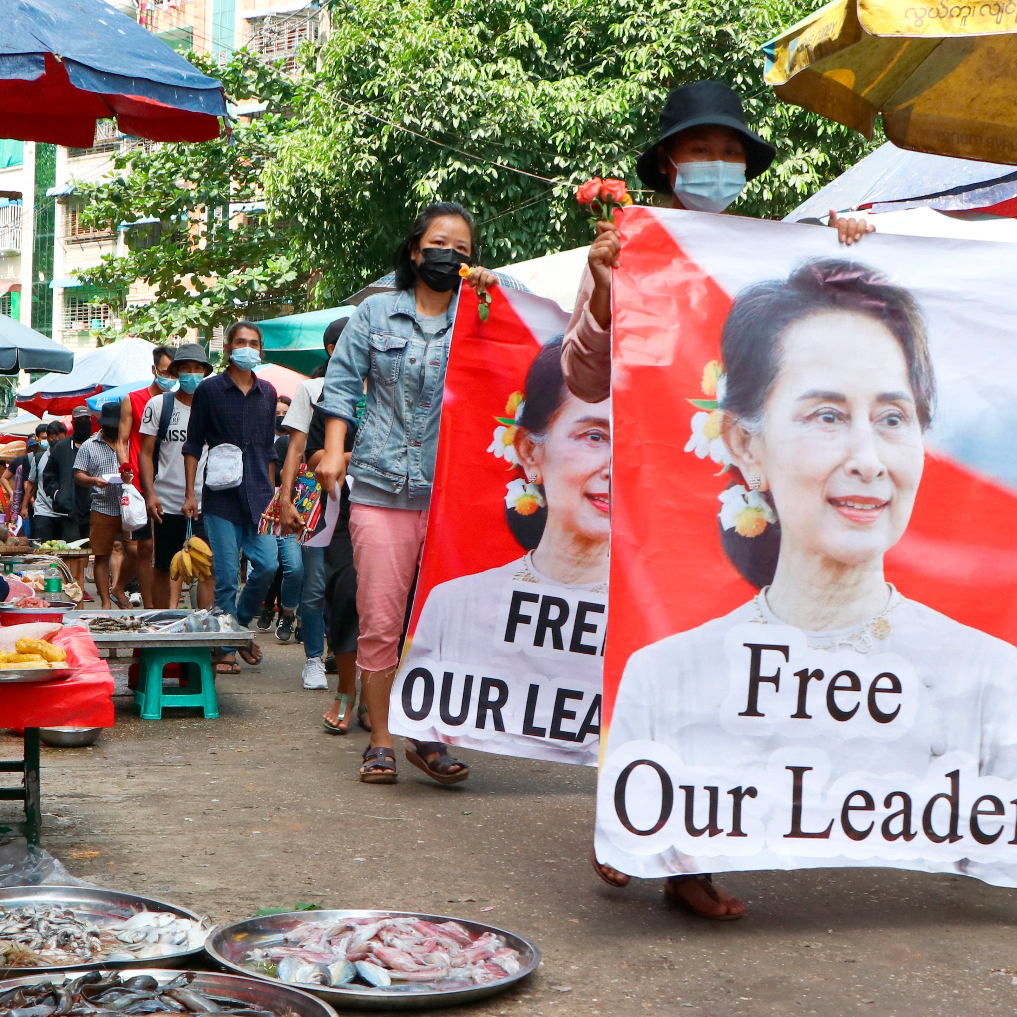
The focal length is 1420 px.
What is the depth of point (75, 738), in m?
5.859
